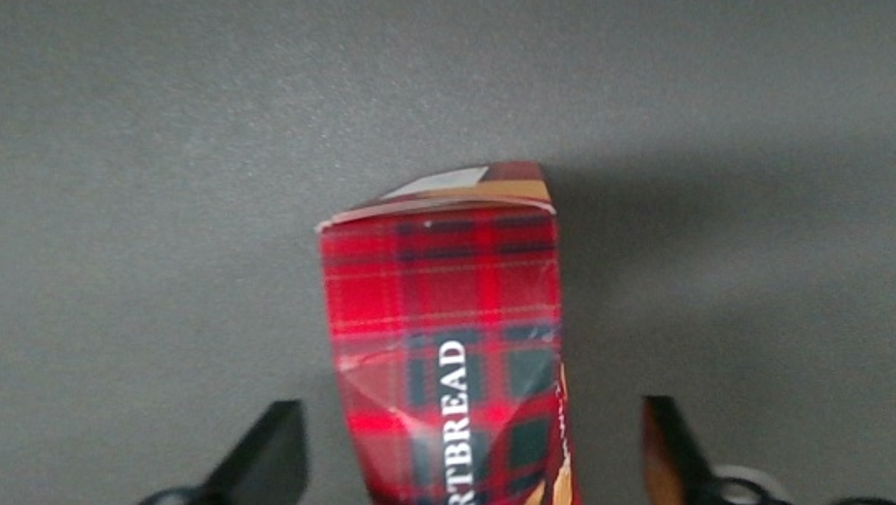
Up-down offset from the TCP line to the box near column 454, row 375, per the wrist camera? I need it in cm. up 3.0
